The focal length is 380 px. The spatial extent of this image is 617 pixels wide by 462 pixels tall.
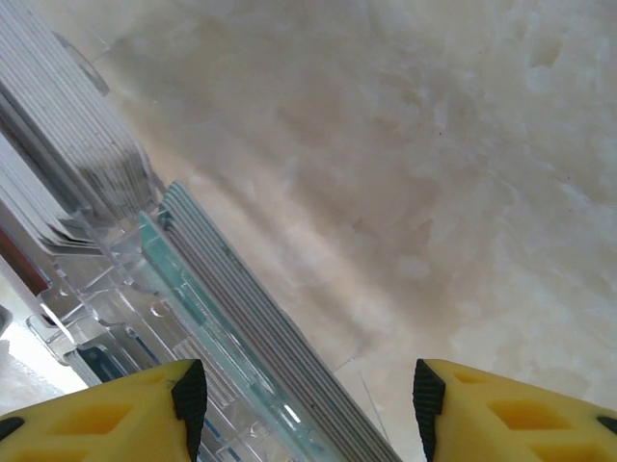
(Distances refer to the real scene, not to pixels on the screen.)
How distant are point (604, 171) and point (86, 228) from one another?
0.781 ft

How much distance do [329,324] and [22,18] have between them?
165mm

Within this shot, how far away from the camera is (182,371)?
8.2 centimetres

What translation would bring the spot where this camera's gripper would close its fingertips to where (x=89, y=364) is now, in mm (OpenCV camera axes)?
(-82, 12, 45)

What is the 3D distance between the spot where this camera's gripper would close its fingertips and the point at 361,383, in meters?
0.115

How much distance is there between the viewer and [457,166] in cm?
19.4

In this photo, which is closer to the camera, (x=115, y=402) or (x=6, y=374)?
(x=115, y=402)

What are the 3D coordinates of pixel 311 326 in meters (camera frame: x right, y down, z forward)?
(0.002, 0.047, 0.195)

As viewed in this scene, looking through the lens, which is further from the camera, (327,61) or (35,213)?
(327,61)

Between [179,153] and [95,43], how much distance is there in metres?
0.067

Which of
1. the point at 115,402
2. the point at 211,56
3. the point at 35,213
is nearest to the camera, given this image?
the point at 115,402

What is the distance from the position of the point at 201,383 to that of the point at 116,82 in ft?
0.530

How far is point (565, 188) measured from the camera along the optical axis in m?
0.197

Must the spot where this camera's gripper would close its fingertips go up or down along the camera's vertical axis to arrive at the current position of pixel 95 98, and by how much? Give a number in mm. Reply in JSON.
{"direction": "up", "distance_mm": 62}

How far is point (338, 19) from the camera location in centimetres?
18.8

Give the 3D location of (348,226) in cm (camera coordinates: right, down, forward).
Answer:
(2.0, -0.4, 19.3)

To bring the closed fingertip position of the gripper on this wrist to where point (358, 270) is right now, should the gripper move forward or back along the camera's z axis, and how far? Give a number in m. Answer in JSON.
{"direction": "forward", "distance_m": 0.101}

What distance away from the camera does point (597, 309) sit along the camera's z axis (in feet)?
0.659

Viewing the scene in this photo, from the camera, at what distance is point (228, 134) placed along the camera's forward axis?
189 millimetres

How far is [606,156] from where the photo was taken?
197 millimetres

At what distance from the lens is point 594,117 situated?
19.6cm

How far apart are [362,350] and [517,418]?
129mm

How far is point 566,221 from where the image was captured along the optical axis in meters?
0.198

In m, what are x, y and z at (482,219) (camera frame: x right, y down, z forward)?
(0.090, -0.008, 0.196)

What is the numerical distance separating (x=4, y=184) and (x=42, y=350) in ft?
0.447

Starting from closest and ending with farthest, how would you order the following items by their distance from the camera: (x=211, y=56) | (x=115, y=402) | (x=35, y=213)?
(x=115, y=402), (x=35, y=213), (x=211, y=56)

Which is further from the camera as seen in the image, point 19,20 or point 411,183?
point 411,183
